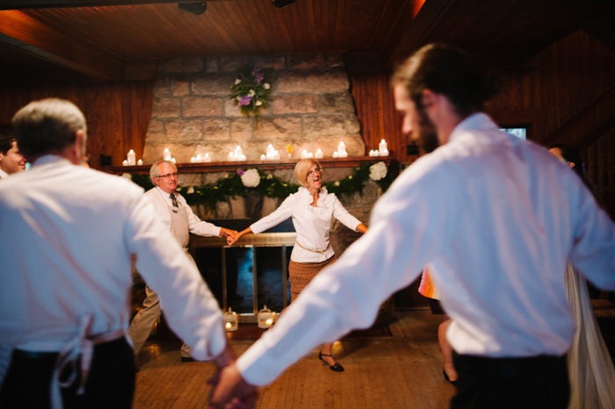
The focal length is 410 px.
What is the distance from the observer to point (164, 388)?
10.4 feet

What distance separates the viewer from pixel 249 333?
442cm

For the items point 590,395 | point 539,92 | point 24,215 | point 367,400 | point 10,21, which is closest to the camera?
point 24,215

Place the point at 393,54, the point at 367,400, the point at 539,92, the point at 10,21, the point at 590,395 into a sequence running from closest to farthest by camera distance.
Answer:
the point at 590,395
the point at 367,400
the point at 10,21
the point at 393,54
the point at 539,92

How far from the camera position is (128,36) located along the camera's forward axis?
14.1ft

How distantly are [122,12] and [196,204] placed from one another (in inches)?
83.3

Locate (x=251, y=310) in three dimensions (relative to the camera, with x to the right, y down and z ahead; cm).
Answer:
(-66, 126, 486)

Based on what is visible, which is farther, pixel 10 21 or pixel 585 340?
pixel 10 21

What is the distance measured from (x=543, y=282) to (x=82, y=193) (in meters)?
1.23

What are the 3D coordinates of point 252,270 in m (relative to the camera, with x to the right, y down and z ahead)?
(-0.64, 0.78, 4.78)

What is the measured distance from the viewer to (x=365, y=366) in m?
3.45

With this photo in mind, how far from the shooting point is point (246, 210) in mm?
4852

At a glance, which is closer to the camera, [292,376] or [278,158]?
[292,376]

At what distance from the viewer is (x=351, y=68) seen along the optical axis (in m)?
5.14

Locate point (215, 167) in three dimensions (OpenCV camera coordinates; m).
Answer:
(-1.07, -0.44, 4.78)

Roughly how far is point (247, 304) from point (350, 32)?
130 inches

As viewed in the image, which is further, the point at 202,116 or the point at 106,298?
the point at 202,116

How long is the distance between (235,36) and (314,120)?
132 centimetres

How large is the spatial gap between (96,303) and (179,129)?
417 centimetres

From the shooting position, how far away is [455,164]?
945 millimetres

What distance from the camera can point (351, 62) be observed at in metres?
5.14

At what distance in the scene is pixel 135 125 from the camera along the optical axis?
17.6ft

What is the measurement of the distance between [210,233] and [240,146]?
4.49 feet
